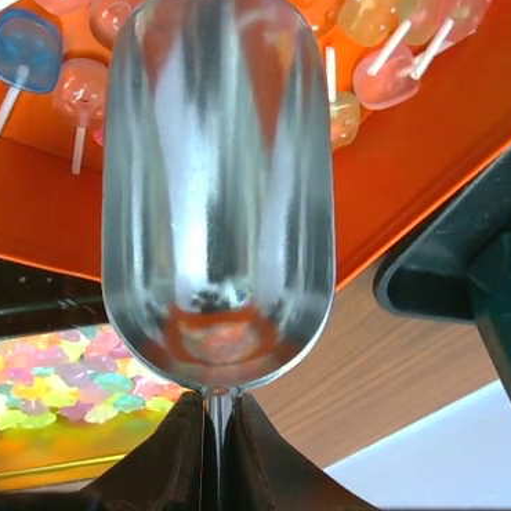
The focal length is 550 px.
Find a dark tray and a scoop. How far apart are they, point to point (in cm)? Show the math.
Dark tray: at (423, 282), depth ≈ 30.5 cm
Scoop: at (220, 234), depth ≈ 11.2 cm
Gap in the image plane ≈ 11.3 cm
Depth gap = 30.5 - 11.2 = 19.3 cm
Distance = √(gap in the image plane² + depth gap²) = √(11.3² + 19.3²) = 22.4 cm
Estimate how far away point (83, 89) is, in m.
0.17
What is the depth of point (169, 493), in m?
0.08
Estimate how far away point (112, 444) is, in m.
0.35
